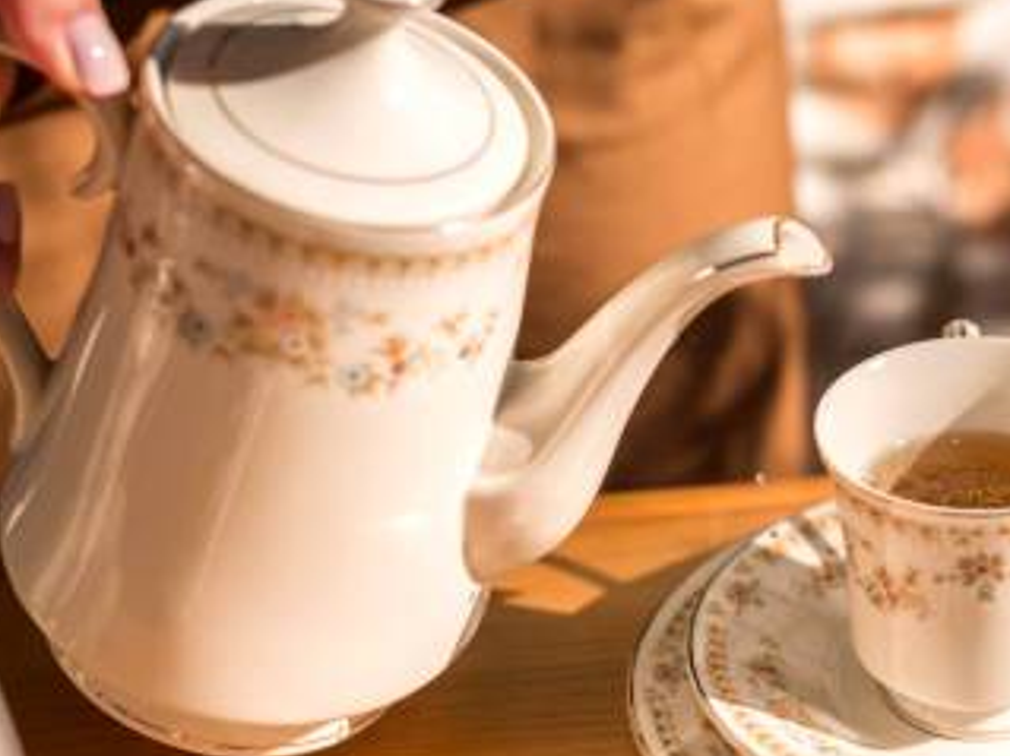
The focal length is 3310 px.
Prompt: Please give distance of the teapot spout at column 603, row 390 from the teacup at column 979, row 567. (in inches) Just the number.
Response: 4.0

